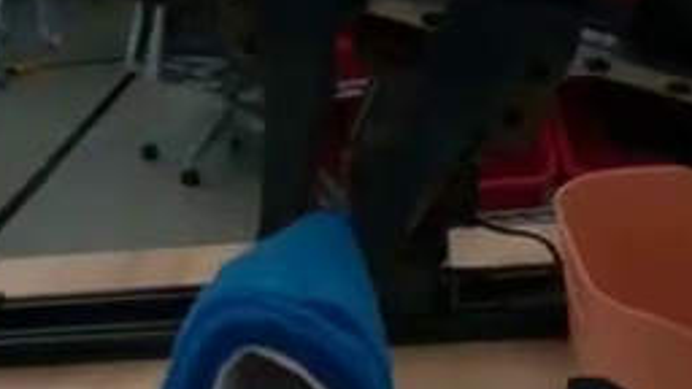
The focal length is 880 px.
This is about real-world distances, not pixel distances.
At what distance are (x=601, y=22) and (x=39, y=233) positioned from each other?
267.0 cm

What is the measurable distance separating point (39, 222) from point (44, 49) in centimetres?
224.9

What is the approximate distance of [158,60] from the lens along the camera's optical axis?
298.1cm

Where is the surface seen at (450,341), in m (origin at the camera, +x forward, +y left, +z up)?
(0.594, -0.071, -0.102)

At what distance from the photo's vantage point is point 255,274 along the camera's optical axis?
12.3 centimetres

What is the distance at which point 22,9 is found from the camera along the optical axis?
475.9 centimetres

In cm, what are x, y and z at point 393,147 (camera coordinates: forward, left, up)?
(19.2, -1.0, 1.0)

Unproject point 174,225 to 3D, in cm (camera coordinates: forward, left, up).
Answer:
(264.6, 51.6, -9.7)

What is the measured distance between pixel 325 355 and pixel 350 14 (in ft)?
0.365

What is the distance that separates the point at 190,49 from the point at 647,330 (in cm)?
270.9

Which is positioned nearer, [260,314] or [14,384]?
[260,314]

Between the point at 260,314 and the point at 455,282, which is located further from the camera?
the point at 455,282

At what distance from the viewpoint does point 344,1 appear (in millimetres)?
201

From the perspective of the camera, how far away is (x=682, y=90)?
20.7 cm

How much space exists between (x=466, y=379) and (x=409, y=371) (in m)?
0.038

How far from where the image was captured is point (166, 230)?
2.609 meters

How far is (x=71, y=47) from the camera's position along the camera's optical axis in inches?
188.40

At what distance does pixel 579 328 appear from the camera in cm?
46.1

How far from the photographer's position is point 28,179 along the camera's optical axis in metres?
3.064
